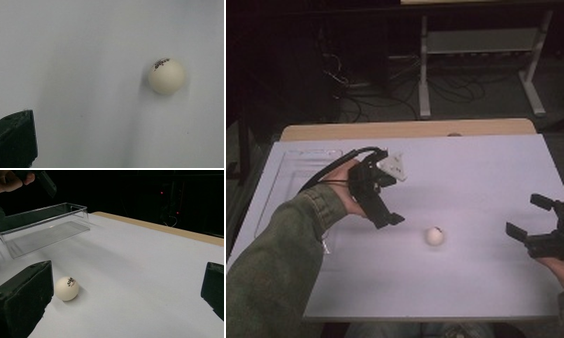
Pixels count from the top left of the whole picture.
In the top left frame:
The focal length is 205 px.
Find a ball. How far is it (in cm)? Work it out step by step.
Location: (166, 77)
Edge pixels: (155, 92), (177, 61)
Apparent span = √((177 − 155)² + (92 − 61)²) = 38 px
Actual span ≈ 3.9 cm
Depth = focal length × actual span ÷ apparent span = 205 × 3.9 ÷ 38 = 21.0 cm
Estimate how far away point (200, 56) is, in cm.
25.0
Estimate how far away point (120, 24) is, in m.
0.277
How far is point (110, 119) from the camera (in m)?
0.249
